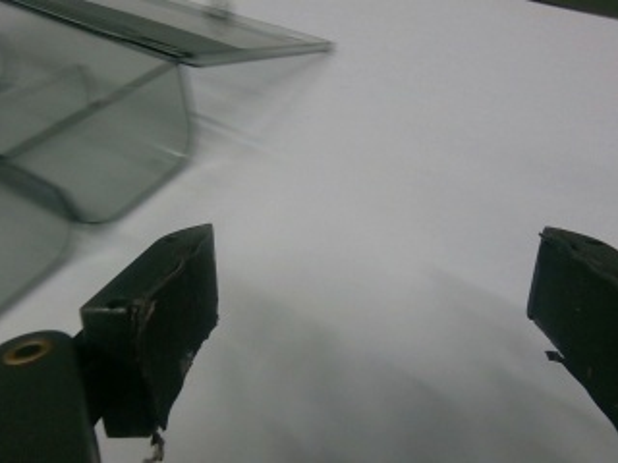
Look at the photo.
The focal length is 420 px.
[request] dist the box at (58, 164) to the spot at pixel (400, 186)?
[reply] 126 millimetres
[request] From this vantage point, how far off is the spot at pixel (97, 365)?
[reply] 65 millimetres
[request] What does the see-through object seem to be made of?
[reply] Clear plastic, or possibly glass
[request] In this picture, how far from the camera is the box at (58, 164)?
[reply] 133 millimetres
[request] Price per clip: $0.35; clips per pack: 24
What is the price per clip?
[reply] $0.35
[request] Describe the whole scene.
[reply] Two dark, worn-looking gripper fingers come in from the left and right sides above a plain white surface. A see-through container with a flap sticking out sits at the upper left, slightly blurred. The space between the fingers is empty, and a bit of something dark shows in the top right corner.
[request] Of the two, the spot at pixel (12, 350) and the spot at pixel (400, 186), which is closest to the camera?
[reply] the spot at pixel (12, 350)
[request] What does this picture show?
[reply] A pair of dark gripper fingers is held open over a mostly empty white surface, with a clear container at the upper left.
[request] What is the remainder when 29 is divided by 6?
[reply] 5
